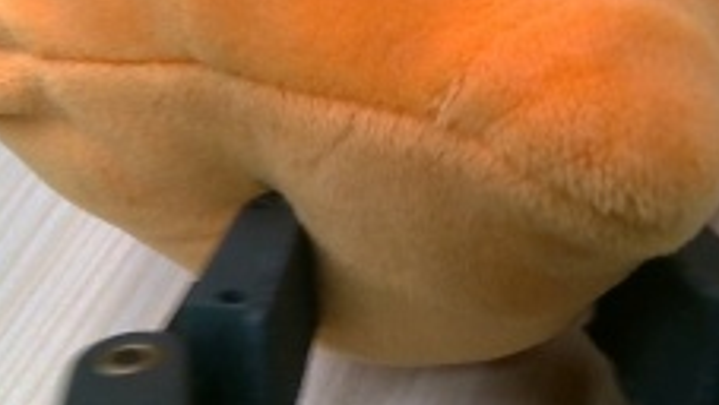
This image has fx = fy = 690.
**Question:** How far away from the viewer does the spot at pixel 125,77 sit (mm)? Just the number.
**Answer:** 86

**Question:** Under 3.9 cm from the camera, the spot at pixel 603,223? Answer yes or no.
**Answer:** No

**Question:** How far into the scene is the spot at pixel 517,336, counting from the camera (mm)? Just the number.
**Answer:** 85

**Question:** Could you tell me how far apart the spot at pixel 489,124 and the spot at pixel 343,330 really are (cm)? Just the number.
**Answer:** 5

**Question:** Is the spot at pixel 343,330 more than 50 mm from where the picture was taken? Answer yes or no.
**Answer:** Yes

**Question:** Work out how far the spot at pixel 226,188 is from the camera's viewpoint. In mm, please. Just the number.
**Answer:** 93

